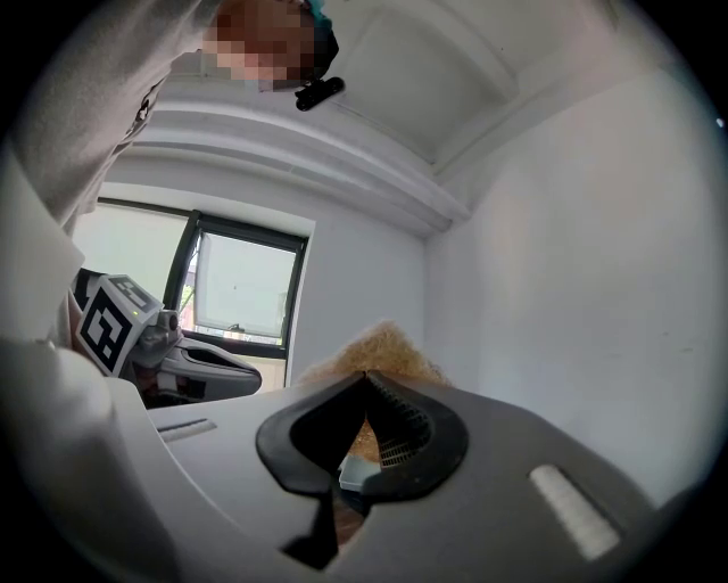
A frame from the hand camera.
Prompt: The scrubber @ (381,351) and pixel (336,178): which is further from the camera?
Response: Pixel (336,178).

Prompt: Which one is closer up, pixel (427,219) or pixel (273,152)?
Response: Pixel (273,152).

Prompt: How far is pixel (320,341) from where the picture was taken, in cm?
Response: 104.1 cm.

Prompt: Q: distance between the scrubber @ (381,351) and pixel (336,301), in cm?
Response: 102.7 cm.

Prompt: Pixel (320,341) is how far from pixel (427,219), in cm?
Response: 118.2 cm.

